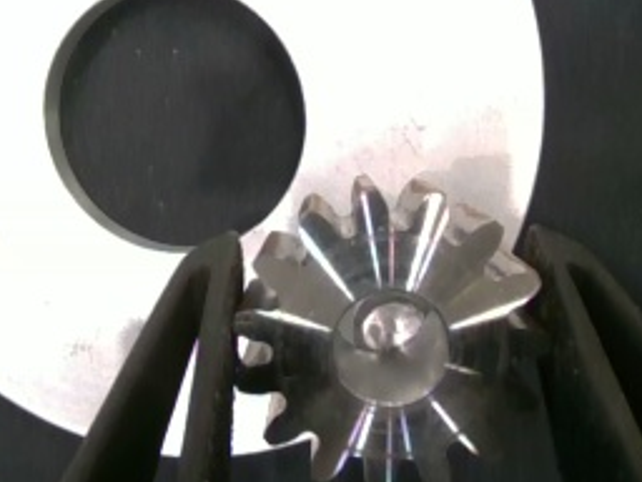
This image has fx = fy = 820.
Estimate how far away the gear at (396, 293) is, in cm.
11.3
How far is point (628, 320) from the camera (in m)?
0.100
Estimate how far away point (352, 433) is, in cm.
10.8
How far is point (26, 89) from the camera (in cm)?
15.5
